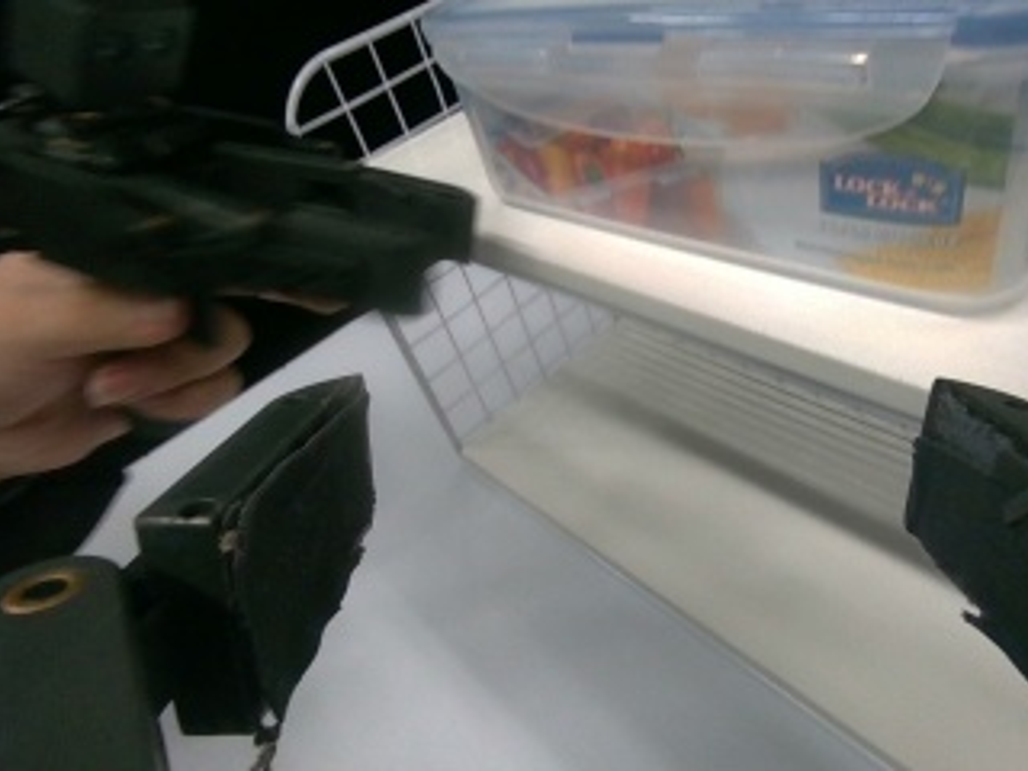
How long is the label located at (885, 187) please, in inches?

About 1.1 in.

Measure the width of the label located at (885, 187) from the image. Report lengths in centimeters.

About 1.3 cm.

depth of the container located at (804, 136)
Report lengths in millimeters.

About 147 mm.

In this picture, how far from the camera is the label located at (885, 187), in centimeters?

About 14.5 cm.

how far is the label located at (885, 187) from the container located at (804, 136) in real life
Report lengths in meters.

About 0.020 m.

